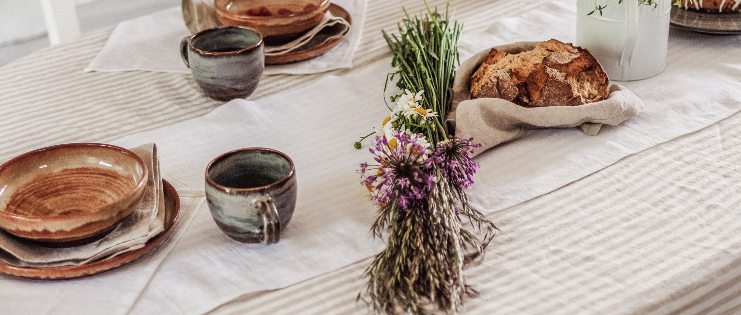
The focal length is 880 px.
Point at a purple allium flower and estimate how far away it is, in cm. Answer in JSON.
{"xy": [399, 169], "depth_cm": 90.9}
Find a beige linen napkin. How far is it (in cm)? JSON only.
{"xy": [521, 118], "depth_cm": 104.5}
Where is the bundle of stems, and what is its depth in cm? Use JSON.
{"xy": [427, 64], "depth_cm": 116.1}
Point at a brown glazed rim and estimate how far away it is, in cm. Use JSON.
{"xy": [248, 189], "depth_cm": 85.1}
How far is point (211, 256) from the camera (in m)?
0.903
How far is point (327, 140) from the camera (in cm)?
110.1
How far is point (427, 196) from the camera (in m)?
0.893
